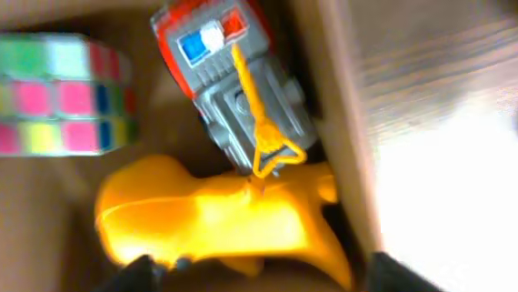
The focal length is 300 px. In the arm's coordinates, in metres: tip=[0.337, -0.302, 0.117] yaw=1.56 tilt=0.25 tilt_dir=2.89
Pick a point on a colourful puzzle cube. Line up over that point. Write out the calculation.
Colourful puzzle cube: pixel (51, 95)
Going straight down, the gripper lands at: (257, 205)
Gap right in the image ~ -0.102 m
Gap up in the image ~ 0.055 m
Image right, in the arm's axes = (cos(yaw), sin(yaw)) = (cos(1.56), sin(1.56)) = (0.011, 1.000)
Image up, in the arm's axes = (-sin(yaw), cos(yaw)) = (-1.000, 0.011)
Move = gap right * image right + gap up * image up = -0.102 * (0.011, 1.000) + 0.055 * (-1.000, 0.011) = (-0.056, -0.101) m
Target = tip + move = (0.337, -0.302) + (-0.056, -0.101) = (0.281, -0.403) m
Length of the move = sqrt((-0.056)**2 + (-0.101)**2) = 0.115 m
Lined up before the move (within 0.02 m)? 0.115 >= 0.02, so no
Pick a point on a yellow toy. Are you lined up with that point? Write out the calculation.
Yellow toy: pixel (215, 223)
Going straight down, the gripper lands at: (257, 205)
Gap right in the image ~ -0.022 m
Gap up in the image ~ -0.010 m
Image right, in the arm's axes = (cos(yaw), sin(yaw)) = (cos(1.56), sin(1.56)) = (0.011, 1.000)
Image up, in the arm's axes = (-sin(yaw), cos(yaw)) = (-1.000, 0.011)
Move = gap right * image right + gap up * image up = -0.022 * (0.011, 1.000) + (-0.010) * (-1.000, 0.011) = (0.010, -0.022) m
Target = tip + move = (0.337, -0.302) + (0.010, -0.022) = (0.347, -0.324) m
Length of the move = sqrt(0.010**2 + (-0.022)**2) = 0.024 m
Lined up (within 0.02 m)? 0.024 >= 0.02, so no
